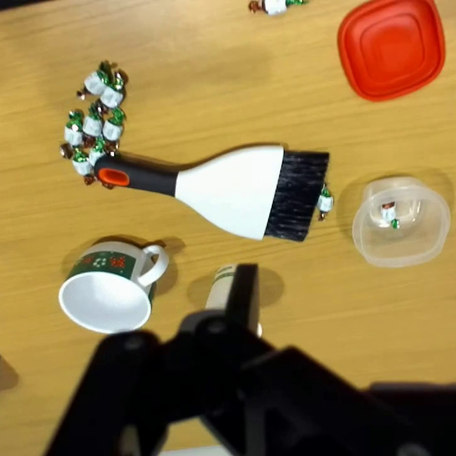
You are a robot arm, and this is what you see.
the smaller cup at (107,287) width across	11.0 centimetres
